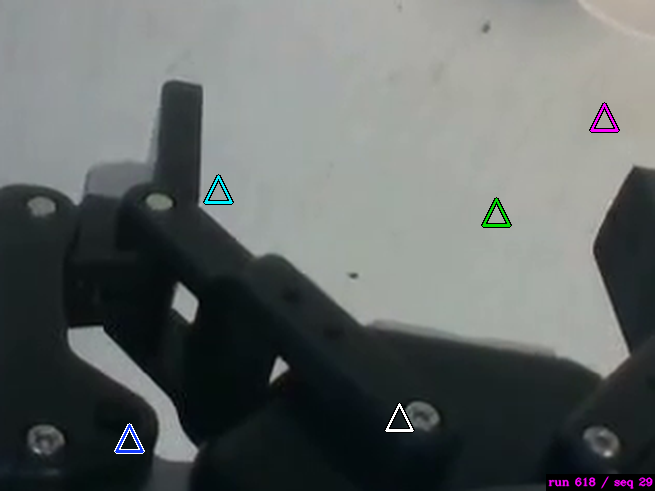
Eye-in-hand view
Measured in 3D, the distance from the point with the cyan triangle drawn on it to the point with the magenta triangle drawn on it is sixteen centimetres.
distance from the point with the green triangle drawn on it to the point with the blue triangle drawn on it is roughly forty-one centimetres
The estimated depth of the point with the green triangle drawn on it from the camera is fifty-four centimetres.
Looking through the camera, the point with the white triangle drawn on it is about thirteen centimetres away.
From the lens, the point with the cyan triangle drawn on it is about fifty-one centimetres away.
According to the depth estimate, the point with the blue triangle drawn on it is fourteen centimetres from the camera.
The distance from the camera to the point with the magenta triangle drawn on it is fifty-two centimetres.
